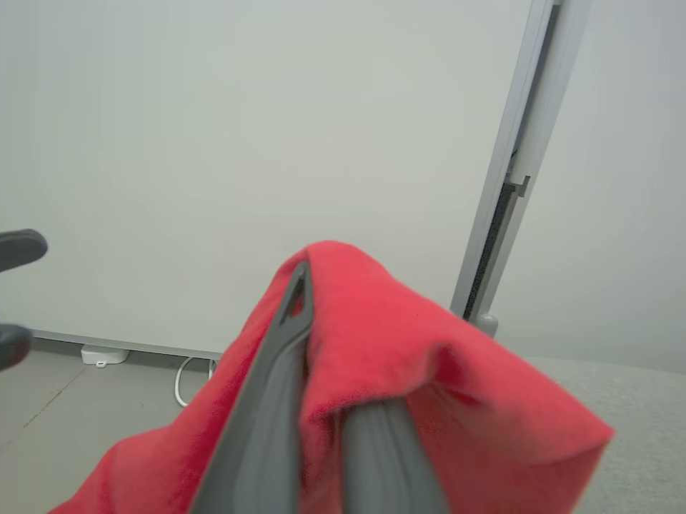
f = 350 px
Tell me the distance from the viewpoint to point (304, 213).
0.593 meters.
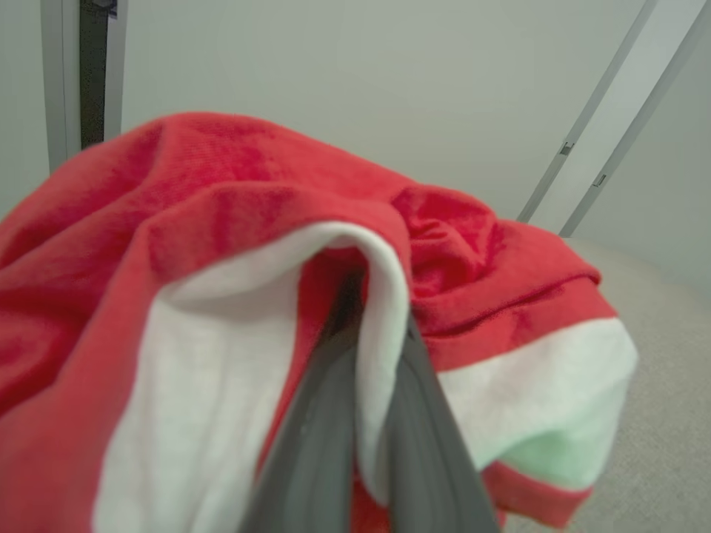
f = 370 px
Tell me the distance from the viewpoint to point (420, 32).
0.591 meters.
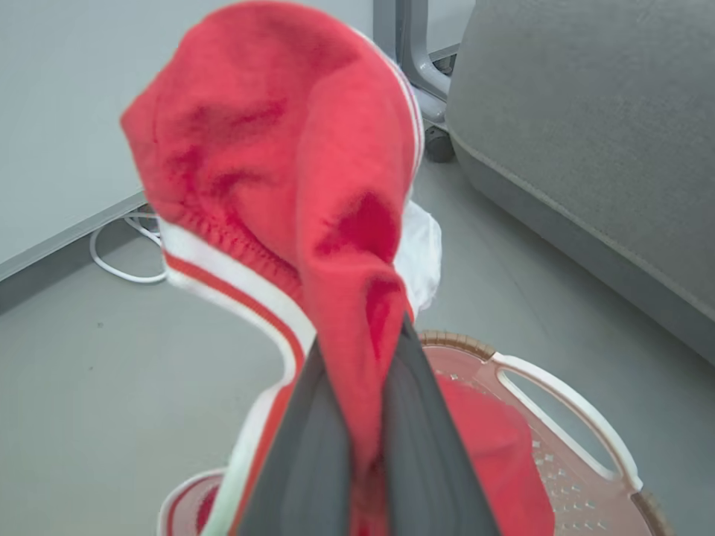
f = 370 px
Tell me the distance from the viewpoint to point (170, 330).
0.462 meters.
